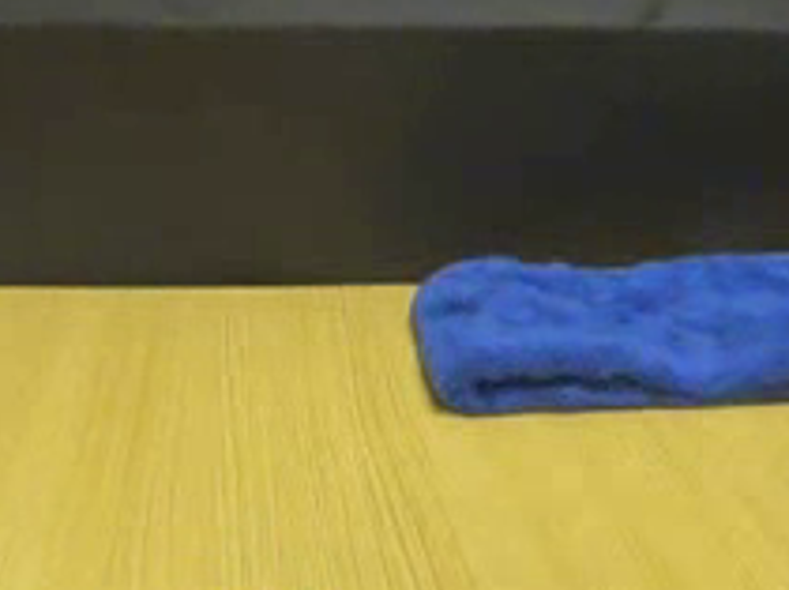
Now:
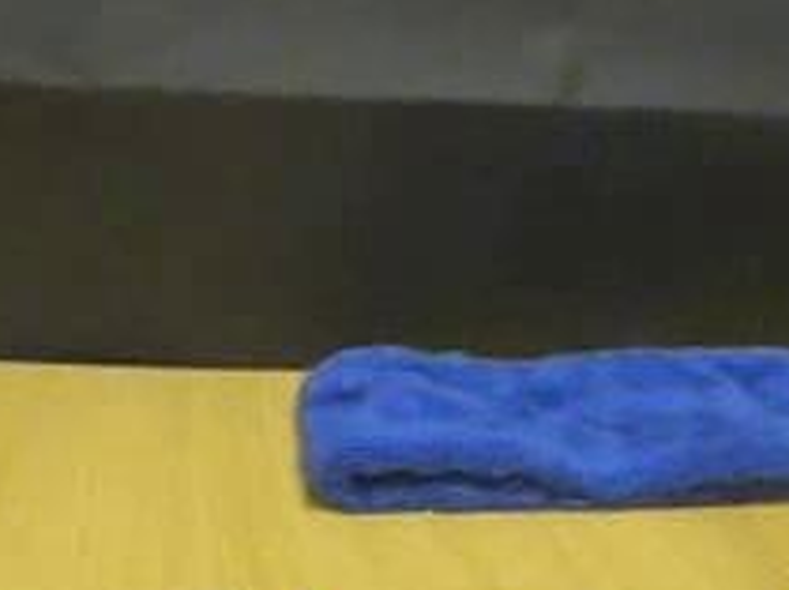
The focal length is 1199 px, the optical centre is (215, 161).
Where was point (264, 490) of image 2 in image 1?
[393, 398]
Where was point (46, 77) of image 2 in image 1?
[164, 19]
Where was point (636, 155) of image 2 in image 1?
[718, 77]
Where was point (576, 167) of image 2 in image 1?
[663, 89]
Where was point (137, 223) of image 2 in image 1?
[256, 154]
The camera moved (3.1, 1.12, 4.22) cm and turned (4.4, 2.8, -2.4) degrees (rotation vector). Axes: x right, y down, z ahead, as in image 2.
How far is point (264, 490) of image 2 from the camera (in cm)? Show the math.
Match in image 1: (393, 398)
Lens distortion: too large to triangulate
Depth by eye ~ 49.9 cm
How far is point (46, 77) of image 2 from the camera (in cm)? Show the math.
Match in image 1: (164, 19)
Lens distortion: too large to triangulate
Depth by eye ~ 64.8 cm
